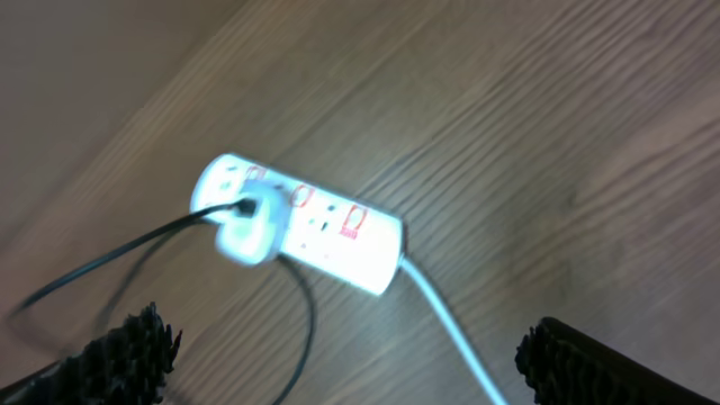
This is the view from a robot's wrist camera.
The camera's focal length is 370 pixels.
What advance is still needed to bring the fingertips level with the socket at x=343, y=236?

200 millimetres

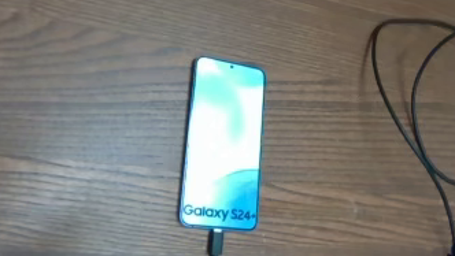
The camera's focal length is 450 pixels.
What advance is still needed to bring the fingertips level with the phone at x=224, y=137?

290 millimetres

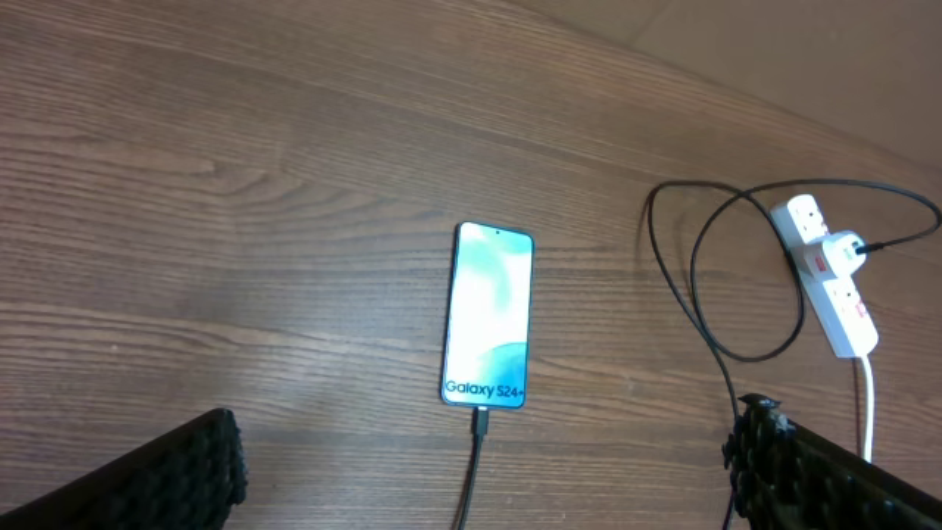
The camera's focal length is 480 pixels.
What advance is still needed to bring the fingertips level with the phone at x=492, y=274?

310 millimetres

